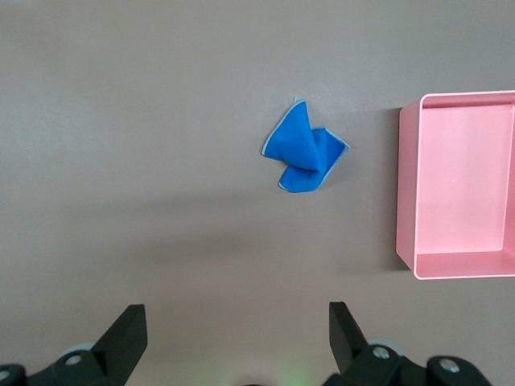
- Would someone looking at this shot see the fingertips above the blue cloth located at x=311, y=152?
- No.
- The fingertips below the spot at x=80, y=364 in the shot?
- No.
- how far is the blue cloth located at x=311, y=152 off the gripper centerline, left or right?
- The sideways correction needed to align the end effector with the blue cloth located at x=311, y=152 is 106 mm to the right.
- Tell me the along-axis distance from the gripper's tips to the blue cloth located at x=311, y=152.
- Only counting the approach direction, the blue cloth located at x=311, y=152 is forward of the fingertip plane by 391 mm.
